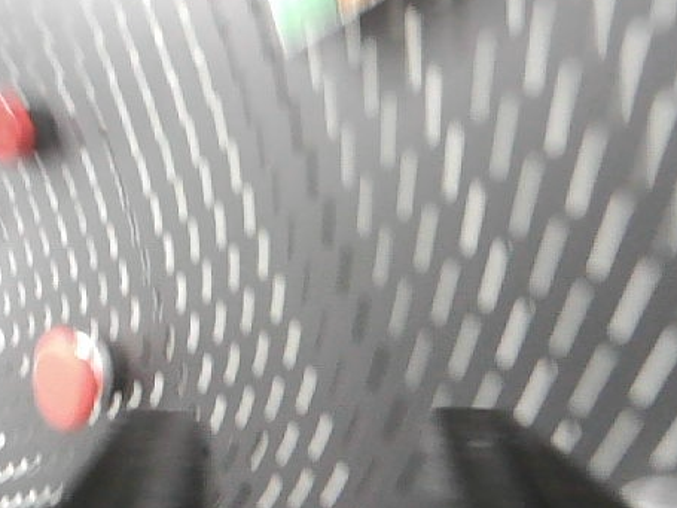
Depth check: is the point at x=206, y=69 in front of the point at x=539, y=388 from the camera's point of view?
no
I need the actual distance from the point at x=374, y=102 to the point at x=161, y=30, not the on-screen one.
9.7 cm
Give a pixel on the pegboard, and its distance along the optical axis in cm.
x=432, y=228, 20.0 cm
